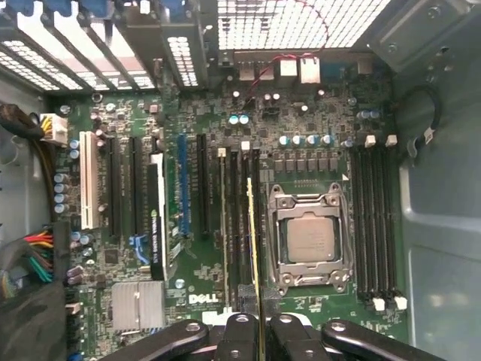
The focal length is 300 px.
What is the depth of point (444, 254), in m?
0.231
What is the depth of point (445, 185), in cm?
23.3
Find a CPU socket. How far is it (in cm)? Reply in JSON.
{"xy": [308, 233], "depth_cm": 27.2}
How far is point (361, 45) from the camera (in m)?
0.245
